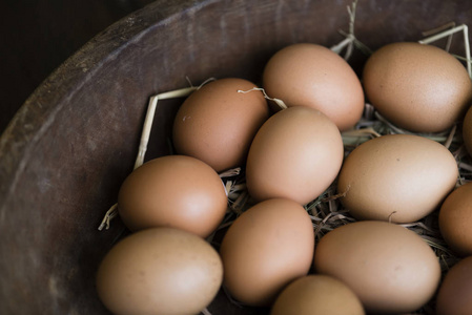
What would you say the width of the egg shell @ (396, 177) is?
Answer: Looks like 1.6 in.
